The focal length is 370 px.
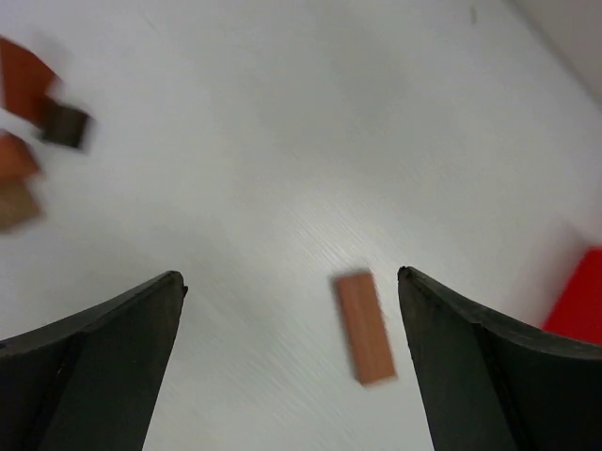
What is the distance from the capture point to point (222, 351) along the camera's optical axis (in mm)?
289

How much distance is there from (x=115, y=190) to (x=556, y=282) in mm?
386

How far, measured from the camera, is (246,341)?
0.29m

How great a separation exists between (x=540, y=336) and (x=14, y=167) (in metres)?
0.31

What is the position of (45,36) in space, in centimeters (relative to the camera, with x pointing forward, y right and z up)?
(28.5, -20.0, 14.9)

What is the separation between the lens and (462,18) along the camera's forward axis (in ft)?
1.11

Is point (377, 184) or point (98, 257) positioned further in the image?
point (377, 184)

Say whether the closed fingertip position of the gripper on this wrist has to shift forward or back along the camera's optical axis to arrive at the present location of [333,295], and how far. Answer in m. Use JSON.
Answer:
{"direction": "forward", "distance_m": 0.154}

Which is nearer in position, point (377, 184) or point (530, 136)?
point (377, 184)

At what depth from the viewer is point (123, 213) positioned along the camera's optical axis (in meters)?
0.28

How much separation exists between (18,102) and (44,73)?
0.095 ft

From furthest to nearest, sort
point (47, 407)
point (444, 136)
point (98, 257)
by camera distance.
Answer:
point (444, 136), point (98, 257), point (47, 407)

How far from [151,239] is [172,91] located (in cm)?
11.9

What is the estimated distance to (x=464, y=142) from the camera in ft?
1.08

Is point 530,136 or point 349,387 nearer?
point 349,387

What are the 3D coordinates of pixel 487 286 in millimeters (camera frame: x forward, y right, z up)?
(323, 162, -51)

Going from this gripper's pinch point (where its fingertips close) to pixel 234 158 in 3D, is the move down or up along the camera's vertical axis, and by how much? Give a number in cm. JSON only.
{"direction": "up", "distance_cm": 7.6}

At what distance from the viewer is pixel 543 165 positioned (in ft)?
1.11

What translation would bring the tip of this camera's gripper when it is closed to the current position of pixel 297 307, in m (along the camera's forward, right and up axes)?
(0.150, 0.001, -0.045)

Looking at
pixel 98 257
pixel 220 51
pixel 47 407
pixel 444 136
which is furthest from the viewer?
pixel 444 136

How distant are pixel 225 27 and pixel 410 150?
0.613ft

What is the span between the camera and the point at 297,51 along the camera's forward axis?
1.027ft

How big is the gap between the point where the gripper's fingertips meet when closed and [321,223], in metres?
0.16

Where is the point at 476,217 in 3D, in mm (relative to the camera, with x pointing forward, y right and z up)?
(326, 153, 9)

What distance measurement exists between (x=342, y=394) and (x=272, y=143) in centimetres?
21.2

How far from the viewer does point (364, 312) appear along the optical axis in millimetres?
292

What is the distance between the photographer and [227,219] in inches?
11.65
